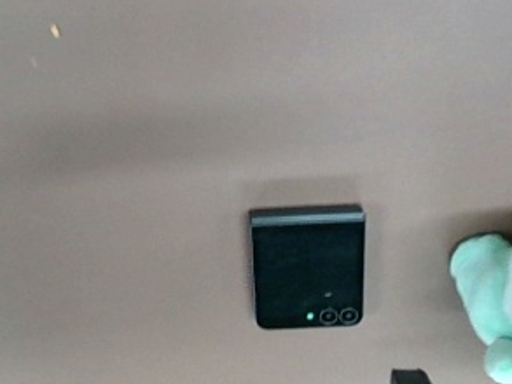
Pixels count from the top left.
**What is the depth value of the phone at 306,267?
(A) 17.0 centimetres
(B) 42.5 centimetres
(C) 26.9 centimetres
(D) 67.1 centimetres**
(B)

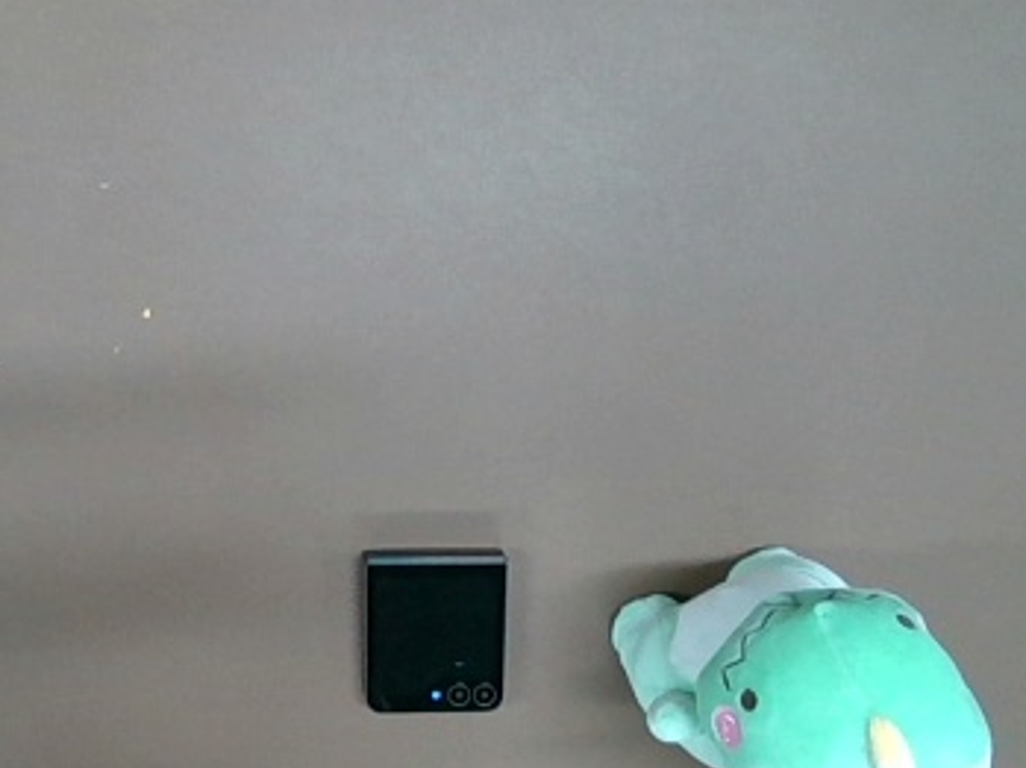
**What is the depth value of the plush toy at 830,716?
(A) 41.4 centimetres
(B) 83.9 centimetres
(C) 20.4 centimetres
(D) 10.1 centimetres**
(A)

